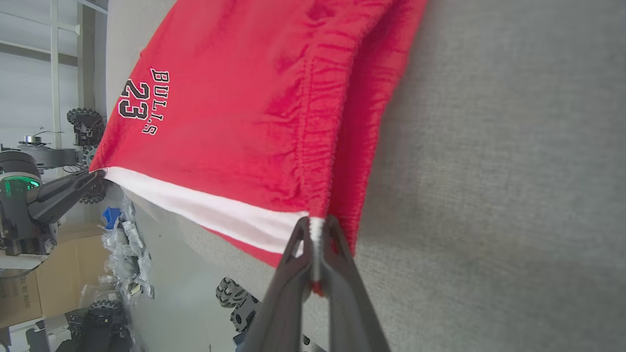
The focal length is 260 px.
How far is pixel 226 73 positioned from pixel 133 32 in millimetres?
304

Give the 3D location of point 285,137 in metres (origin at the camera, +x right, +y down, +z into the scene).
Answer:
(-0.015, -0.020, 0.134)

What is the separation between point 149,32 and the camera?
1.028 feet

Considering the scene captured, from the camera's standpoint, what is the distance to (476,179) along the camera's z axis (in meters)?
0.097

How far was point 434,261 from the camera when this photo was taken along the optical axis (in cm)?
11.0

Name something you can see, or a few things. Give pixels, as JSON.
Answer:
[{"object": "gathered waistband", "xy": [314, 164]}]

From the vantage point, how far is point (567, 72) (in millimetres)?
79

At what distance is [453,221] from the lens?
0.104m

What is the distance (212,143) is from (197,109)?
41 millimetres

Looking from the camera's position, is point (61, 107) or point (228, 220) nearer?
point (228, 220)

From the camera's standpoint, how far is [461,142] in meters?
0.099

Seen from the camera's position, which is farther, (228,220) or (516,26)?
(228,220)

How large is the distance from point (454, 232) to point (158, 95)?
25.1cm

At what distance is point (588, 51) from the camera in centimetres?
7.5

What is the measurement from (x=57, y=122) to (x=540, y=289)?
2261 millimetres

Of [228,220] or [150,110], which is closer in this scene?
[228,220]

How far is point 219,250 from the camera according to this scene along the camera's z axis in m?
0.220

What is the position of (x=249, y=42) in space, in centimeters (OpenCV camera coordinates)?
(-4.0, -8.3, 16.0)
